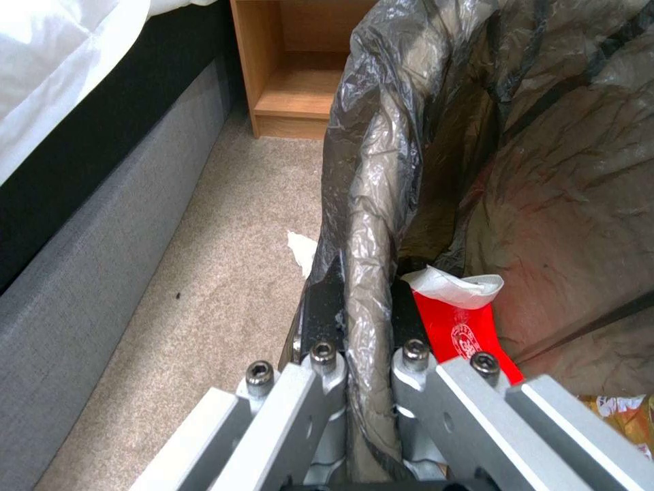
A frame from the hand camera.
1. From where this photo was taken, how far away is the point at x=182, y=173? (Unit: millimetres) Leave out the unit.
797
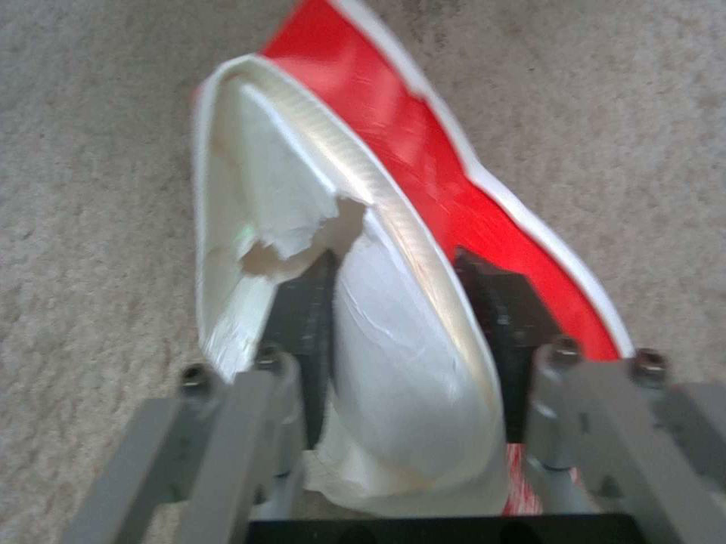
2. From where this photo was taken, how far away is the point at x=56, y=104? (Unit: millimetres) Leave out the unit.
162
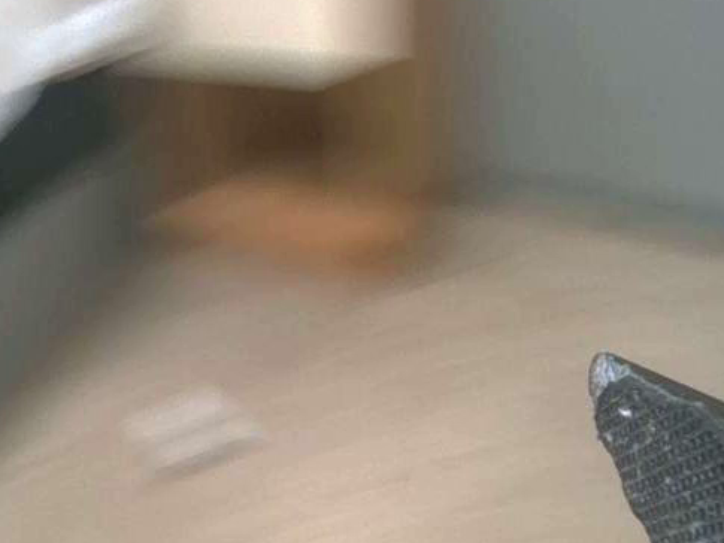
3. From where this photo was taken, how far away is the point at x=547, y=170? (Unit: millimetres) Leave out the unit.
1229
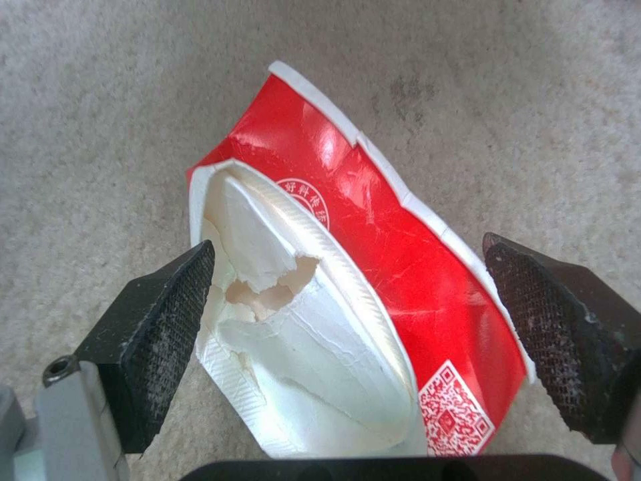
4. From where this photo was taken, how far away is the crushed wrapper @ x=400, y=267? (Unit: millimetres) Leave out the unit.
156
